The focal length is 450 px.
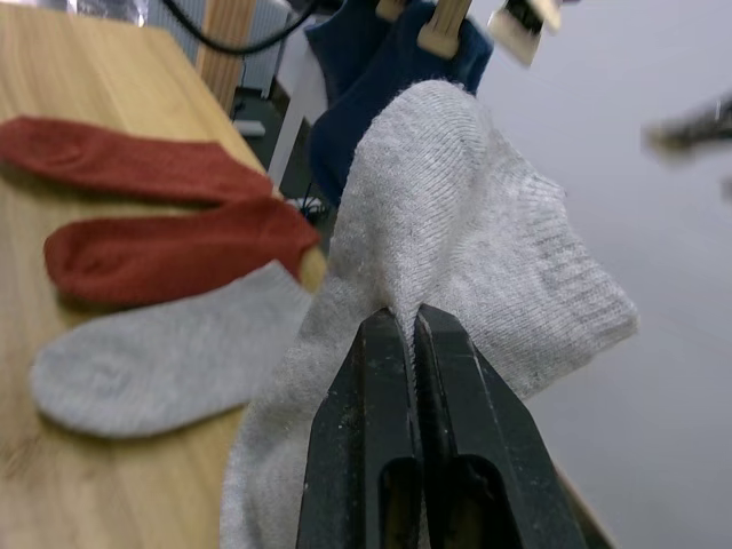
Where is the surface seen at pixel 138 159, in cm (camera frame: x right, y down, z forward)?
(-18.2, -8.9, 35.4)

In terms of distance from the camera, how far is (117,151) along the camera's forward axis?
0.349m

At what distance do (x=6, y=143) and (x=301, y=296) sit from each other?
0.749 ft

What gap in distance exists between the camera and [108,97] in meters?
0.402

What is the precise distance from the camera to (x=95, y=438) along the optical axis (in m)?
0.217

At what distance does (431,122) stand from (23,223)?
0.960 feet

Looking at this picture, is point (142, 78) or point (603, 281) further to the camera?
point (142, 78)

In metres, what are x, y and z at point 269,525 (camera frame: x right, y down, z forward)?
(-0.027, 0.071, 0.123)

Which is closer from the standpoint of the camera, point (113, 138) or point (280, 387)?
point (280, 387)

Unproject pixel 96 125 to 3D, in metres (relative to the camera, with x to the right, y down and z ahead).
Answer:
(-0.227, -0.122, 0.371)

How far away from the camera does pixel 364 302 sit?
0.364 feet

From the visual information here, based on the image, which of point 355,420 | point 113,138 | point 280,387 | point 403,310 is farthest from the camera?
point 113,138

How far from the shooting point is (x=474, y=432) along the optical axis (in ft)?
0.203

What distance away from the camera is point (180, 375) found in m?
0.251

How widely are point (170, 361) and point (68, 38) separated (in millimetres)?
393

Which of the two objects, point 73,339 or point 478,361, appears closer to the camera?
point 478,361

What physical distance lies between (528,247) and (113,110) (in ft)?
1.347

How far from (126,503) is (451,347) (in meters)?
0.203

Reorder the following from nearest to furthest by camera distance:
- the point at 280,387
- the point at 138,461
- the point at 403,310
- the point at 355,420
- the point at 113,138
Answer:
the point at 355,420 < the point at 403,310 < the point at 280,387 < the point at 138,461 < the point at 113,138

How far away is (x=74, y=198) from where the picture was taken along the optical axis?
0.317 metres

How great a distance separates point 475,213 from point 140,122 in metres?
0.380

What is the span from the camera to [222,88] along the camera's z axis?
51.8 cm

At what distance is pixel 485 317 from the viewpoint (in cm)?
10.4
